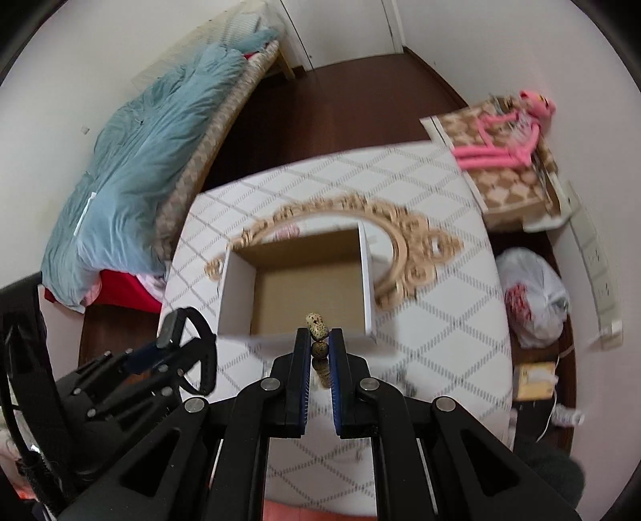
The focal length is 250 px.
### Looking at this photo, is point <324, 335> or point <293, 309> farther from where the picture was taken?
Point <293, 309>.

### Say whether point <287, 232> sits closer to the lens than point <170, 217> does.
Yes.

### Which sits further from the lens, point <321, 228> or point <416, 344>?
Point <321, 228>.

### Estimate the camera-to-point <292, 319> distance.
0.322 meters.

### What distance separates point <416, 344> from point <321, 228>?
0.214 meters.

